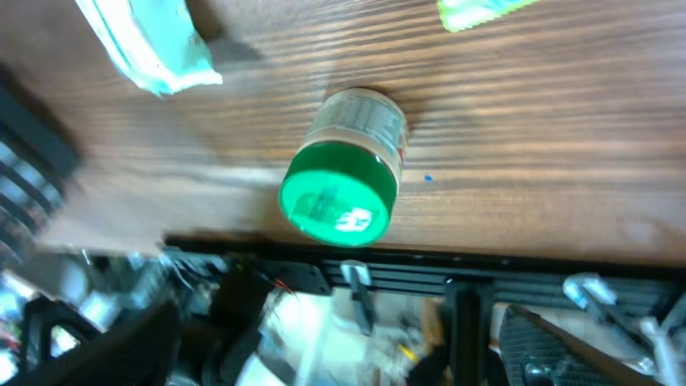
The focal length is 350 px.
Okay so which is closer to the fingers, the round container at pixel <341, 181> or the teal pack at pixel <456, 20>?
It's the round container that's closer.
